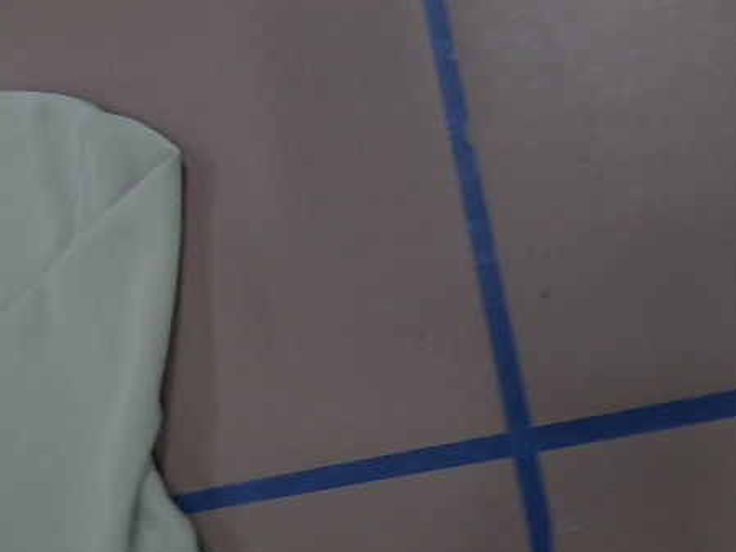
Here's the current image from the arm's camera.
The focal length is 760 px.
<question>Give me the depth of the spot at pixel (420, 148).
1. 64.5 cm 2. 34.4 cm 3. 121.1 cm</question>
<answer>2.</answer>
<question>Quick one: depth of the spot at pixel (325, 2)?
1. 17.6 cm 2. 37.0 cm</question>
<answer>2.</answer>
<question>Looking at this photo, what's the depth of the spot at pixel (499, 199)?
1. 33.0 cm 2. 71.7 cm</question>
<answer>1.</answer>
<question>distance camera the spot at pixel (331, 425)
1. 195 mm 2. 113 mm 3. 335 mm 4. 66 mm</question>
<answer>3.</answer>
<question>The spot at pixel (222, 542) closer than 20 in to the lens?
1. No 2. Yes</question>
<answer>2.</answer>
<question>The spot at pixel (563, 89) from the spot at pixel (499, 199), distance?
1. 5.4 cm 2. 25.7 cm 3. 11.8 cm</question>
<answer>1.</answer>
